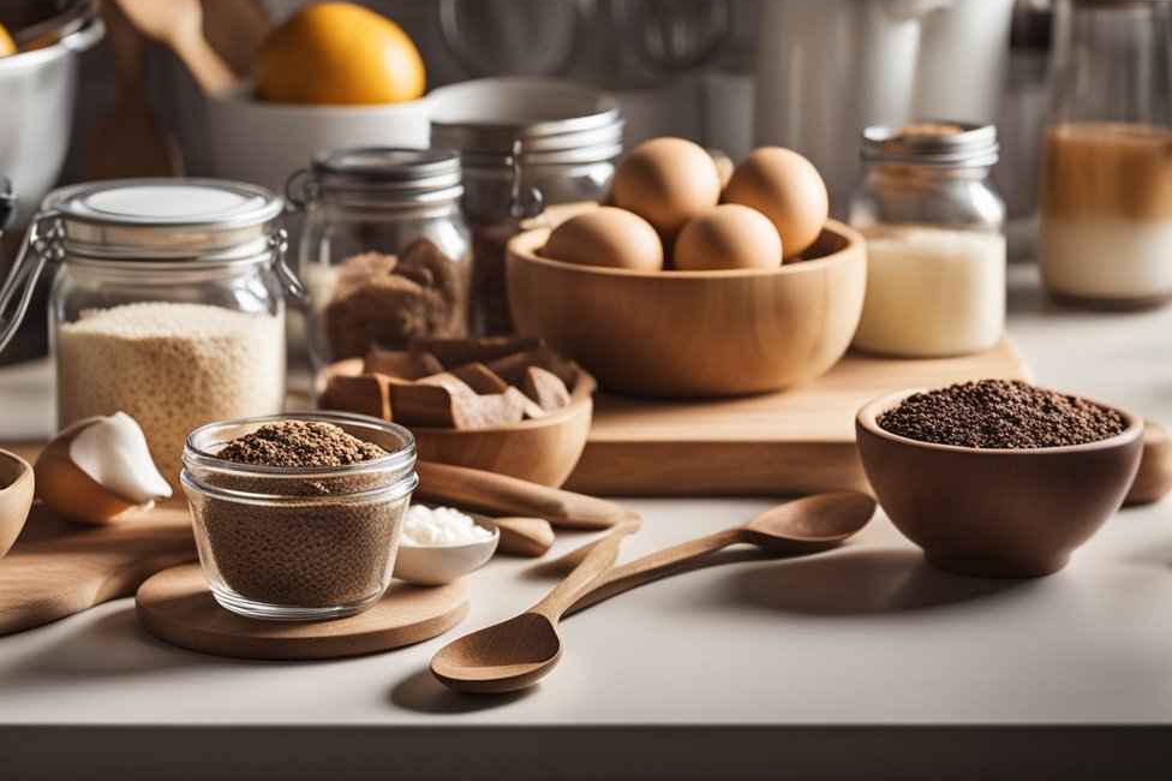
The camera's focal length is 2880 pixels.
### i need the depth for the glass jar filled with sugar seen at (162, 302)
About 1.57 m

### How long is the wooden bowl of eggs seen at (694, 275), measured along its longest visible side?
About 0.20 m

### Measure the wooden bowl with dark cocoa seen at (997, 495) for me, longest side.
About 0.12 m

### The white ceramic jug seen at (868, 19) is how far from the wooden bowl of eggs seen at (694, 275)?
About 0.41 m

